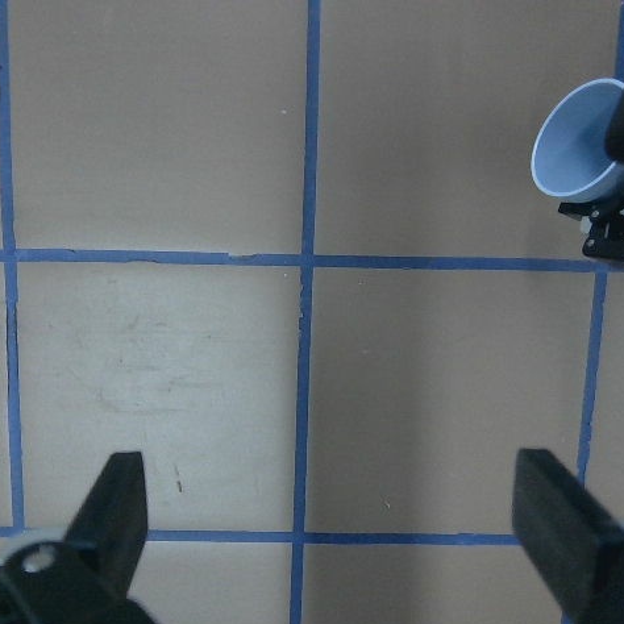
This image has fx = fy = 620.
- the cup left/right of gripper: right
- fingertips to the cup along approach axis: 27.9 cm
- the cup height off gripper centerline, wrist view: 8.0 cm up
